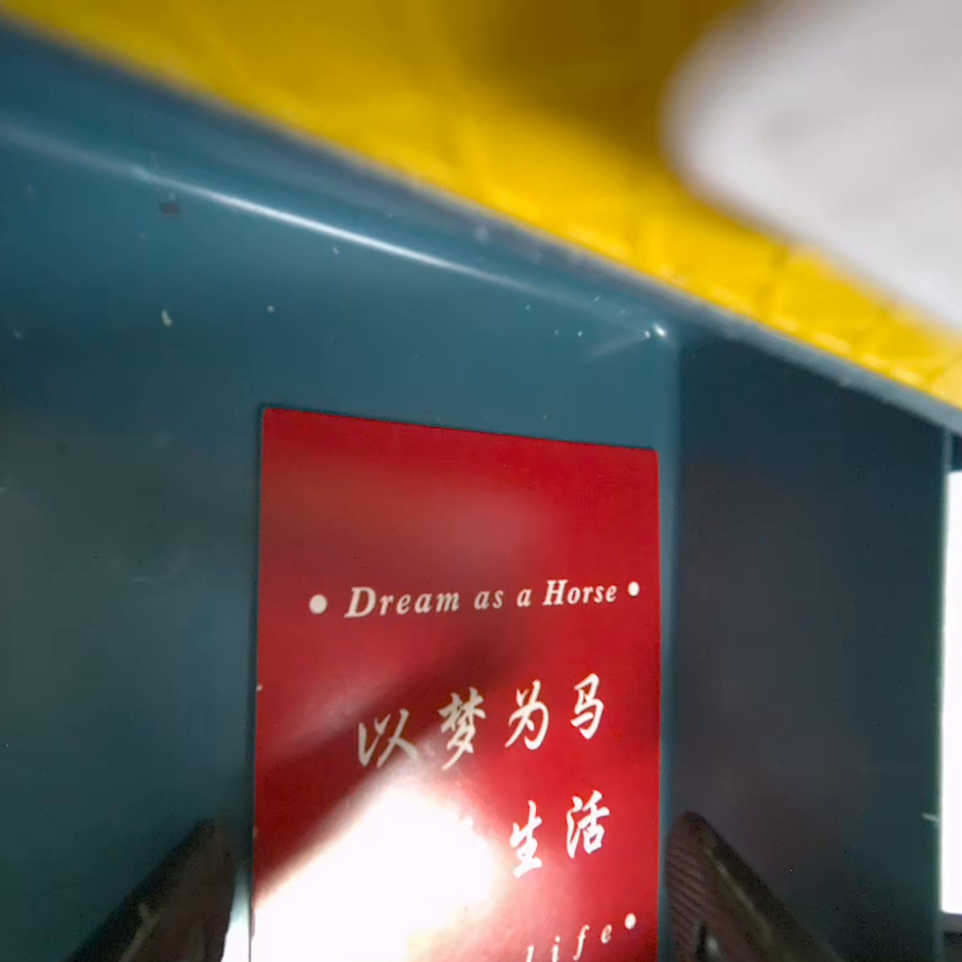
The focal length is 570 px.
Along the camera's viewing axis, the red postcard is 5 inches out.
